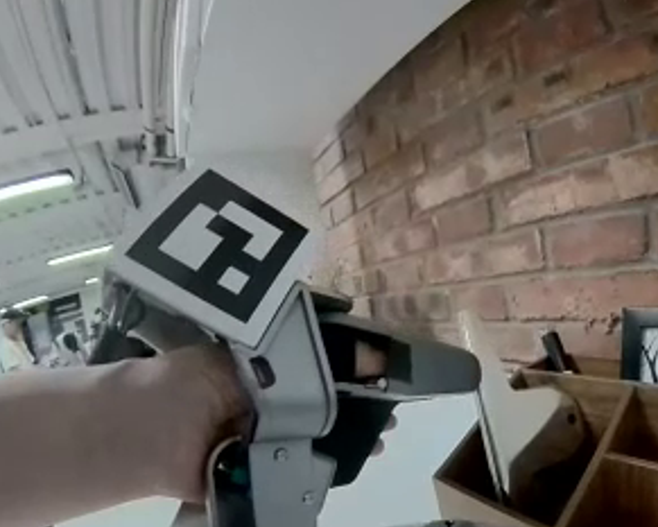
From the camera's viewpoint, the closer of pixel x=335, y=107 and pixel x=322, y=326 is pixel x=322, y=326.
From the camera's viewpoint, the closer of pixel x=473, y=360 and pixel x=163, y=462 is pixel x=163, y=462.
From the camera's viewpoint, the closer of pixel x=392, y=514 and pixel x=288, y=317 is pixel x=288, y=317.
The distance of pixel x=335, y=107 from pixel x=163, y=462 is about 571 millimetres.
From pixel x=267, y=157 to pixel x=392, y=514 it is 655 millimetres.
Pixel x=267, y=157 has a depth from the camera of 716 millimetres.
